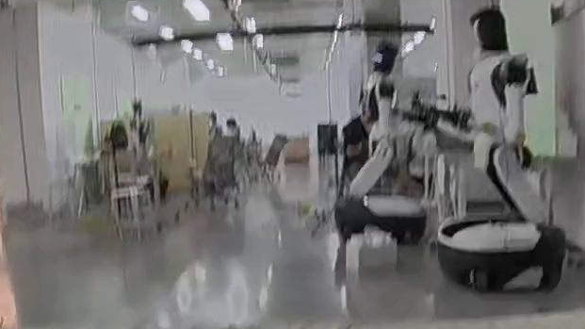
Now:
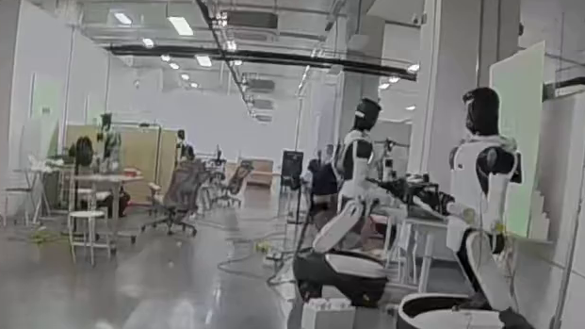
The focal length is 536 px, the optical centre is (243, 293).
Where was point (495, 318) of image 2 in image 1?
[531, 229]
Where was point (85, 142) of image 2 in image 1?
[119, 130]
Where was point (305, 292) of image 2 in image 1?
[347, 235]
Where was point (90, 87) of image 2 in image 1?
[118, 83]
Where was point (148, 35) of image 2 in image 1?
[167, 24]
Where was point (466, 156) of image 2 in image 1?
[481, 74]
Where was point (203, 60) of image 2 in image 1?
[225, 42]
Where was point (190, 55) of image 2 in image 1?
[211, 38]
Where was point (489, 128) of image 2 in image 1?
[499, 45]
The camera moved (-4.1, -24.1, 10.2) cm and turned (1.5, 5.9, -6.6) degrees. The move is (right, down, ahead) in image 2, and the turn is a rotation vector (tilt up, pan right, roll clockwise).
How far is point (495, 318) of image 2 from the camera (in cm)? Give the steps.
Match in image 1: (531, 229)
Lens distortion: too large to triangulate
Depth by eye ~ 273.1 cm
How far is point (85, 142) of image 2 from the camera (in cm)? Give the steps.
Match in image 1: (119, 130)
Lens distortion: too large to triangulate
Depth by eye ~ 581.4 cm
